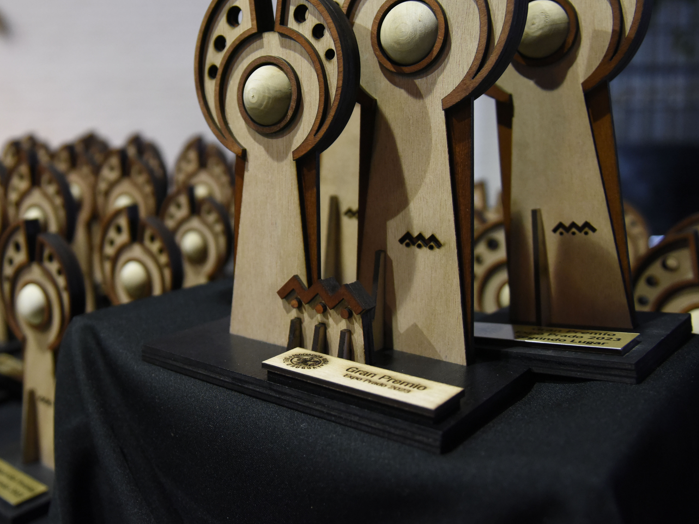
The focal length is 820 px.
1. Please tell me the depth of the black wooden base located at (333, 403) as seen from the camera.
48.1 centimetres.
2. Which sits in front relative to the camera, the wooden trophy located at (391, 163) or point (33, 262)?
The wooden trophy located at (391, 163).
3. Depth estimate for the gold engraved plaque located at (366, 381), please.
47.9 centimetres.
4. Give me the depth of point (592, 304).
58.2 centimetres.
